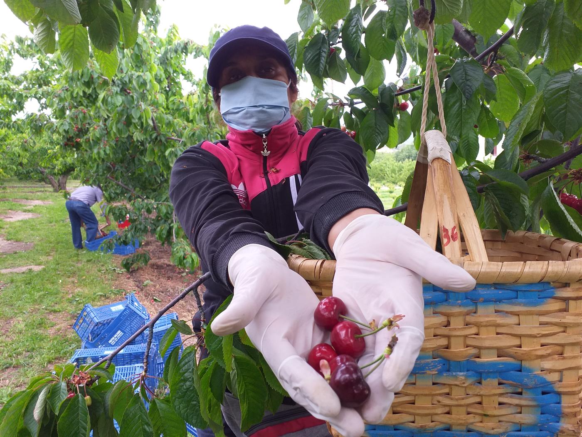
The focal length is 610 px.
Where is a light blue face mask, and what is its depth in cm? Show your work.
Pixel: (255, 103)
Edges: (220, 105), (289, 103)
Size in pixels = sqrt((289 - 220)^2 + (105 - 103)^2) = 69 px
Real size ≈ 14.9 cm
Distance from the camera = focal length * real size / size in pixels = 610 * 14.9 / 69 = 131.7 cm
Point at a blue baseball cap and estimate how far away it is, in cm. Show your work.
Pixel: (242, 37)
Edges: (209, 58), (282, 38)
Size in pixels = sqrt((282 - 209)^2 + (58 - 38)^2) = 76 px
Real size ≈ 15.7 cm
Distance from the camera = focal length * real size / size in pixels = 610 * 15.7 / 76 = 126.0 cm
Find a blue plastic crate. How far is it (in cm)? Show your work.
Pixel: (122, 325)
Edges: (87, 347), (144, 306)
Size in pixels = sqrt((144 - 87)^2 + (347 - 306)^2) = 70 px
Real size ≈ 37.0 cm
Distance from the camera = focal length * real size / size in pixels = 610 * 37.0 / 70 = 322.4 cm
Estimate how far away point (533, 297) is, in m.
0.839
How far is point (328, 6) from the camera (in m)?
1.134
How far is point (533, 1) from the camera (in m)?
1.153
